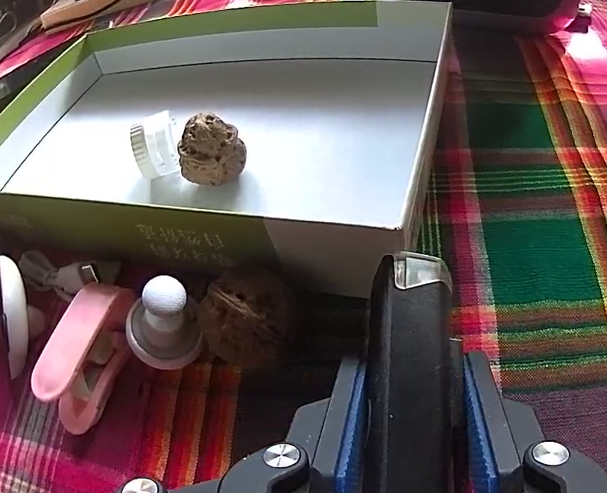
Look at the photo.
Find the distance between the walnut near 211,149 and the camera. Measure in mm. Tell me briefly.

About 174 mm.

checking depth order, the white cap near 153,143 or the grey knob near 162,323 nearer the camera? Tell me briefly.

That's the grey knob.

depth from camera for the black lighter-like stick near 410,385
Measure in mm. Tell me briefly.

That's 99 mm.

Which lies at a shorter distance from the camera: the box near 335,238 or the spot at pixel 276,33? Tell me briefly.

The box near 335,238.

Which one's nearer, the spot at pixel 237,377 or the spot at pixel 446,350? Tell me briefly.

The spot at pixel 446,350 is the nearer one.

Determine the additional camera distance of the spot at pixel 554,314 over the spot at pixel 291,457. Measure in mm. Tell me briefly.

Estimated 47 mm.

